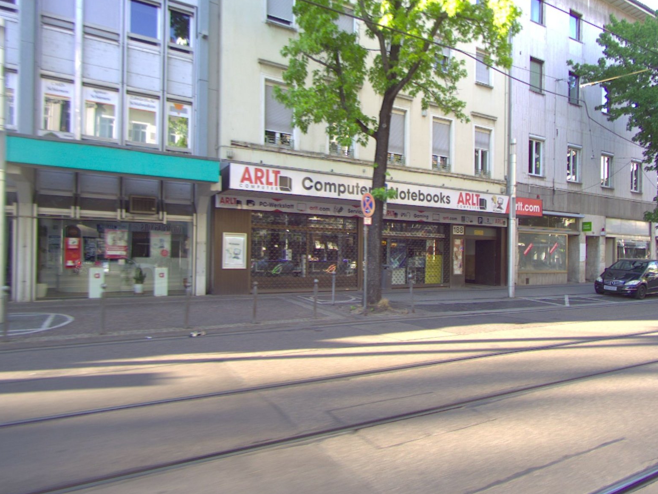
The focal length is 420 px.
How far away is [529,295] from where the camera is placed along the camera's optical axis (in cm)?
1660

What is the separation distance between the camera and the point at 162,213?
43.5 ft

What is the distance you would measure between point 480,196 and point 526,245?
629cm

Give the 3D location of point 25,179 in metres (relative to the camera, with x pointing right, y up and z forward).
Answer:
(-7.99, 1.71, 11.15)

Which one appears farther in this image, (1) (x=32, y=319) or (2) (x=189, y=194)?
(2) (x=189, y=194)

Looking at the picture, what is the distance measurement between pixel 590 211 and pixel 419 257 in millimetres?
12602

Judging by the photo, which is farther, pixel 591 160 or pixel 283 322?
pixel 591 160

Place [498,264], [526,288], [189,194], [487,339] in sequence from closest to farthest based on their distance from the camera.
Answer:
[487,339], [189,194], [526,288], [498,264]

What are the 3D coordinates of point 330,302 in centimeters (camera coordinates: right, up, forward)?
(4, -167, 1316)

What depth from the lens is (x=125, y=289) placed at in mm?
14729

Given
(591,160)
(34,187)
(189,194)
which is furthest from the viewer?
(591,160)

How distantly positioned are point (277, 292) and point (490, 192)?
38.7 ft

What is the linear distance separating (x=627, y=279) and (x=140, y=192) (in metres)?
19.2

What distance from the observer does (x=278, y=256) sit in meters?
15.1

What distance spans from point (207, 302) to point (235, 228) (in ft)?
8.66

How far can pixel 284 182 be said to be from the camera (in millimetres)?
13040

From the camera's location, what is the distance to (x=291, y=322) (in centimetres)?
991

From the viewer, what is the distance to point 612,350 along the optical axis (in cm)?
701

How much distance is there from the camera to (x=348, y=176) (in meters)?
16.4

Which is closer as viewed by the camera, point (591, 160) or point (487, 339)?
point (487, 339)

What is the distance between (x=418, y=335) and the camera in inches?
331

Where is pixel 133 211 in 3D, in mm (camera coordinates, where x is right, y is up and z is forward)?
(-5871, 1022, 12655)

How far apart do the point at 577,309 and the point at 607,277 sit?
6.80 meters
